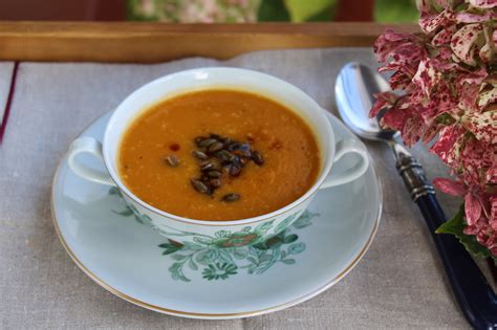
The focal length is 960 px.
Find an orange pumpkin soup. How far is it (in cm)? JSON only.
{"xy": [218, 156], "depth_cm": 49.2}
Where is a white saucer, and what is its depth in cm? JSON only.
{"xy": [213, 267], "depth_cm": 48.3}
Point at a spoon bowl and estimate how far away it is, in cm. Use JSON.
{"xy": [361, 101], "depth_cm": 59.6}
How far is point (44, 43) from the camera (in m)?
0.61
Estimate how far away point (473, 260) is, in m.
0.49
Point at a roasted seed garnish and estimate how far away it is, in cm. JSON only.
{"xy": [221, 161], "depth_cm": 49.1}
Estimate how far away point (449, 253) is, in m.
0.50
